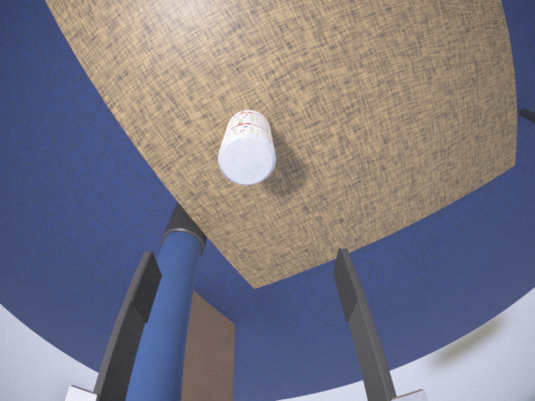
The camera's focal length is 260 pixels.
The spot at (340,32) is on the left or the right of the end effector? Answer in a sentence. To bring the tool in line with the spot at (340,32), nudge it right.
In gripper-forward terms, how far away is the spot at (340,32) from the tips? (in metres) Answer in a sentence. The gripper's remaining advance to be level with the spot at (340,32) is 0.292 m.
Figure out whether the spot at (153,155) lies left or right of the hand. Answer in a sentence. To center on the spot at (153,155), the arm must translate left.
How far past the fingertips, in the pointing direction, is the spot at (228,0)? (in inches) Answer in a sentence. Ignoring sideways offset, the spot at (228,0) is ahead of the fingertips along the gripper's axis by 11.4 in.
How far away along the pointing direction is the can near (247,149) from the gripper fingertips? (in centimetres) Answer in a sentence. The approach-axis offset between the TCP and the can near (247,149) is 16.9 cm.
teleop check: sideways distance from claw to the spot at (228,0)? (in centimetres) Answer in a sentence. Compared with the fingertips, the spot at (228,0) sits off to the side by 3.2 cm left.
